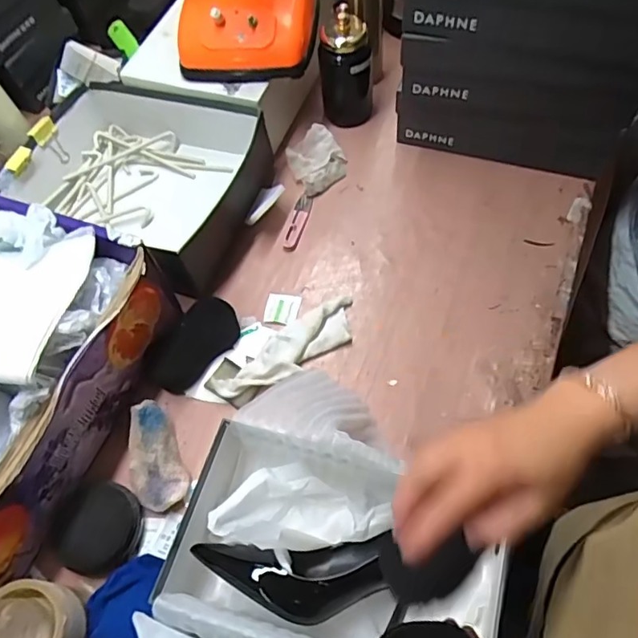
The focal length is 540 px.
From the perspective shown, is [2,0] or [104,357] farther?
[2,0]

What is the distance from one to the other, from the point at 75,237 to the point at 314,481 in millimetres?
371

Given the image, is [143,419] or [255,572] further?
[143,419]

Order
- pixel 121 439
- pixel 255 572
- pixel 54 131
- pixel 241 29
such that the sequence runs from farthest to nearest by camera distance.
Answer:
1. pixel 54 131
2. pixel 241 29
3. pixel 121 439
4. pixel 255 572

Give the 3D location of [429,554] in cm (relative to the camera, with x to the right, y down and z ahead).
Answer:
(7.1, 15.1, 33.3)

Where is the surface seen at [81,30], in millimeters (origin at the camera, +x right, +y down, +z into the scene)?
(-403, -489, 949)

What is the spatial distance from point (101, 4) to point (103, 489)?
814 millimetres

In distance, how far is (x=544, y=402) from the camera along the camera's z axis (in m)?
0.354

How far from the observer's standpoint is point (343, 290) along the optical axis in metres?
0.712

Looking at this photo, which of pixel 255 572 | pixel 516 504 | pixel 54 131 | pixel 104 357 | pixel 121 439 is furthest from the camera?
pixel 54 131

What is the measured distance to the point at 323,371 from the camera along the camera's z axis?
65.6 centimetres

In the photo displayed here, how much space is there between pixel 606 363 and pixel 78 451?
528mm

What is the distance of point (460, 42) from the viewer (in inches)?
25.16

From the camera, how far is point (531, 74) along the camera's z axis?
64.8cm

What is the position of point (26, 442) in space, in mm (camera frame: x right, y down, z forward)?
(-271, 115, 501)

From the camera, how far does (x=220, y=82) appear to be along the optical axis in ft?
2.459

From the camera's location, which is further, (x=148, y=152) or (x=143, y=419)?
(x=148, y=152)

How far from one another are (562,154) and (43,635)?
2.721 ft

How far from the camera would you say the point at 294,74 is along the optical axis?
0.746 meters

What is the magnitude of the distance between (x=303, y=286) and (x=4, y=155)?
1.492 ft

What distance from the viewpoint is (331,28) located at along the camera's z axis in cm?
74.2

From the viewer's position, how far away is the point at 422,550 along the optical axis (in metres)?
0.334

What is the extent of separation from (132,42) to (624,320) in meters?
0.939
